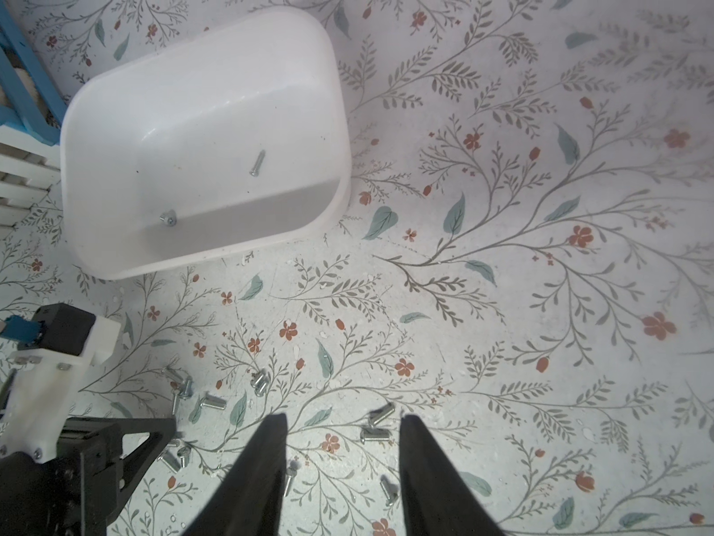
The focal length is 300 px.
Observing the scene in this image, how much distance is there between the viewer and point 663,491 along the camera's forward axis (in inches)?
8.72

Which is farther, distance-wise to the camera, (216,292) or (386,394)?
(216,292)

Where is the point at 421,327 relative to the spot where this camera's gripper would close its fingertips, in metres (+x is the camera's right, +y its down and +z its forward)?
(0.058, -0.003, 0.156)

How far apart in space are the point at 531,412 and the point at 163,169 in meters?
0.39

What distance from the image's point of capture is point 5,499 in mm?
158

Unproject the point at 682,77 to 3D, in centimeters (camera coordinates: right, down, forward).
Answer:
(23.8, -13.0, 23.1)

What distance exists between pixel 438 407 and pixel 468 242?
127mm

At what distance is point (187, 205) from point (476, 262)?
27.5cm

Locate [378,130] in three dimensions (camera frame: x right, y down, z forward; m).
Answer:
(0.018, -0.114, 0.266)

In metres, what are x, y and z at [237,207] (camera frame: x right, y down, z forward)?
(-0.116, -0.055, 0.282)

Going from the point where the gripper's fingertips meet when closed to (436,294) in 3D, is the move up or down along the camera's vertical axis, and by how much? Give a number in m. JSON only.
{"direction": "up", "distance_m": 0.029}

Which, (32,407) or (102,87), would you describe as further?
(102,87)

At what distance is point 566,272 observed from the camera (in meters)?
0.24

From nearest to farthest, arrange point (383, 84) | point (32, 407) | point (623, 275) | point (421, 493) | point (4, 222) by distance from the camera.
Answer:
point (421, 493), point (32, 407), point (623, 275), point (383, 84), point (4, 222)

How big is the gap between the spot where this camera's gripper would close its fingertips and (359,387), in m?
0.17

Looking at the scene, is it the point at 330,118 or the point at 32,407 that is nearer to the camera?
the point at 32,407

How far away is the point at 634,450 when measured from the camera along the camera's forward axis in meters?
0.23

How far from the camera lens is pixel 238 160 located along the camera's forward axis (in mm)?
283

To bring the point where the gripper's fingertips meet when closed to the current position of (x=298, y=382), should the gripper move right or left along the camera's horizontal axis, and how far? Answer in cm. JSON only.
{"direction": "left", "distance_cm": 4.8}

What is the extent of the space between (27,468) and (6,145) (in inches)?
10.78

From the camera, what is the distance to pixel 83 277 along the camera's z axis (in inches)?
12.30

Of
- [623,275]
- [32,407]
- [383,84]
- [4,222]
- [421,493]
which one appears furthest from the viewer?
[4,222]

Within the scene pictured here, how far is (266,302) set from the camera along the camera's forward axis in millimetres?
276

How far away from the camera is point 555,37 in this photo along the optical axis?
0.25 m

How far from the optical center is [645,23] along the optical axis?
0.775ft

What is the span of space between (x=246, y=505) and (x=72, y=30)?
0.51 m

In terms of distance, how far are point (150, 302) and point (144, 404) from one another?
0.10m
